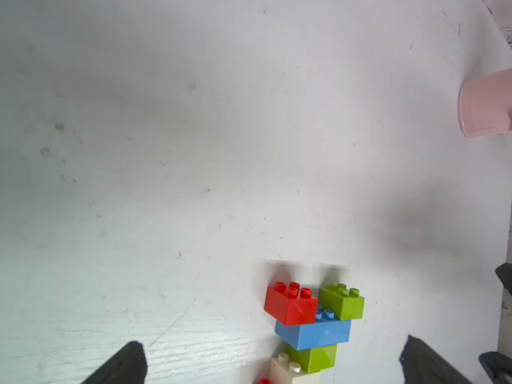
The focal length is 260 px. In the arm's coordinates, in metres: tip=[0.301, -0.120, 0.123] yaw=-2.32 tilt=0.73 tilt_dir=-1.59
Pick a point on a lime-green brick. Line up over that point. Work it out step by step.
Lime-green brick: pixel (341, 300)
Spot straight below the gripper: (188, 278)
Offset right in the image ≈ 0.127 m
Offset up in the image ≈ -0.031 m
Image right, in the arm's axes = (cos(yaw), sin(yaw)) = (cos(-2.32), sin(-2.32)) = (-0.681, -0.732)
Image up, in the arm's axes = (-sin(yaw), cos(yaw)) = (0.732, -0.681)
Move = offset right × image right + offset up × image up = 0.127 × (-0.681, -0.732) + (-0.031) × (0.732, -0.681) = (-0.109, -0.072) m
Goal = tip + move = (0.301, -0.120) + (-0.109, -0.072) = (0.192, -0.192) m
Distance to move = √((-0.109)² + (-0.072)²) = 0.131 m
Already lined up (within 0.02 m)? 0.131 ≥ 0.02, so no
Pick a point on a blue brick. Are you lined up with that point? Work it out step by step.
Blue brick: pixel (328, 331)
Spot straight below the gripper: (188, 278)
Offset right in the image ≈ 0.109 m
Offset up in the image ≈ -0.051 m
Image right, in the arm's axes = (cos(yaw), sin(yaw)) = (cos(-2.32), sin(-2.32)) = (-0.681, -0.732)
Image up, in the arm's axes = (-sin(yaw), cos(yaw)) = (0.732, -0.681)
Move = offset right × image right + offset up × image up = 0.109 × (-0.681, -0.732) + (-0.051) × (0.732, -0.681) = (-0.112, -0.045) m
Goal = tip + move = (0.301, -0.120) + (-0.112, -0.045) = (0.189, -0.165) m
Distance to move = √((-0.112)² + (-0.045)²) = 0.121 m
Lined up (within 0.02 m)? 0.121 ≥ 0.02, so no
